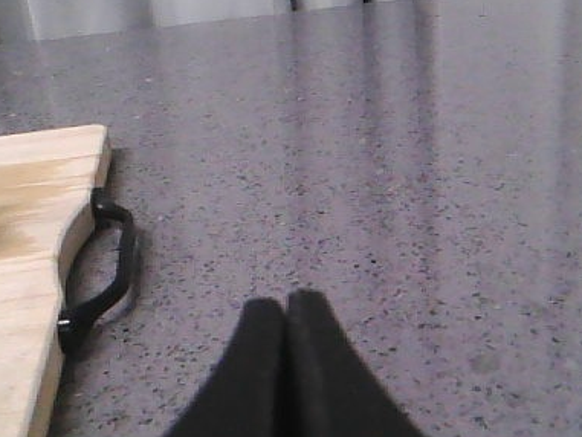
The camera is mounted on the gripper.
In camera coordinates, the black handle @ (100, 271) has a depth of 31.8 cm.
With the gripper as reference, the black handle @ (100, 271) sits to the left.
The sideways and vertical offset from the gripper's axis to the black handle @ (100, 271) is 7.9 cm to the left and 9.1 cm down.
